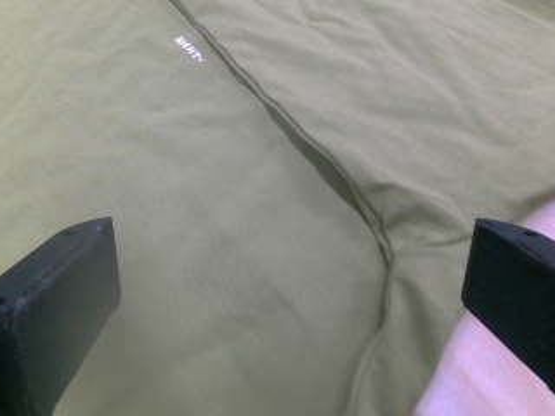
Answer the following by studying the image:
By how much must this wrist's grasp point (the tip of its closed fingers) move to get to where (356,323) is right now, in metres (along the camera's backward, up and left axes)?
(-0.014, -0.030, -0.024)

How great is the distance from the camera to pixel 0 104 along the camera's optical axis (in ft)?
0.529

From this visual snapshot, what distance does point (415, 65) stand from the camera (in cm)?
17.6

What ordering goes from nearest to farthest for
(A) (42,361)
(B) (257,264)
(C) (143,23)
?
(A) (42,361)
(B) (257,264)
(C) (143,23)

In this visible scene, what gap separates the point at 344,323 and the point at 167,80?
129mm

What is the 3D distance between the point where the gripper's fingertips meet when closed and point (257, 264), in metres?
0.027

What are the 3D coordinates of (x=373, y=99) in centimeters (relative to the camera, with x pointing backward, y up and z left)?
(-16.5, 4.7, -4.1)

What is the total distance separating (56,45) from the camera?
17.8cm

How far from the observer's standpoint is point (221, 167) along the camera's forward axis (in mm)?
151

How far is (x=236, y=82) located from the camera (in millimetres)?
171

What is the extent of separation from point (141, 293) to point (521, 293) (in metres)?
0.109

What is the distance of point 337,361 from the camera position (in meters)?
0.121

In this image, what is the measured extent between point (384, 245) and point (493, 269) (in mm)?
55

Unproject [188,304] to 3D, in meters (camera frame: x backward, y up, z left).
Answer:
(-0.127, -0.033, 0.031)

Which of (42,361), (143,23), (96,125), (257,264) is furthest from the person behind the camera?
(143,23)

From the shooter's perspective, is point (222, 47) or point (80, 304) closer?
point (80, 304)

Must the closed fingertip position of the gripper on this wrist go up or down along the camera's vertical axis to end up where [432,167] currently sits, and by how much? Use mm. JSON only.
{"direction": "up", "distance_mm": 24}

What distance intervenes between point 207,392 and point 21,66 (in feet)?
0.557

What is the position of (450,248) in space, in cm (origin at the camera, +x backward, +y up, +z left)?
(-12.8, -1.4, -5.7)

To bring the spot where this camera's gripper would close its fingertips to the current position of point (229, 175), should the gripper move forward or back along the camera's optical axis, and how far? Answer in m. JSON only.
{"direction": "forward", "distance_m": 0.037}

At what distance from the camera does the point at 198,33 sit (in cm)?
18.3

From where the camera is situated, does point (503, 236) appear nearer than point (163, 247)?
Yes

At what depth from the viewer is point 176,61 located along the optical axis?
0.576ft

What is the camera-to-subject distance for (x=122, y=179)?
14.7 centimetres

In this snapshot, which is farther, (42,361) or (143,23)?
(143,23)

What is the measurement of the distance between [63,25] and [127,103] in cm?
6.6

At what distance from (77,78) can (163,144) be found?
0.191ft
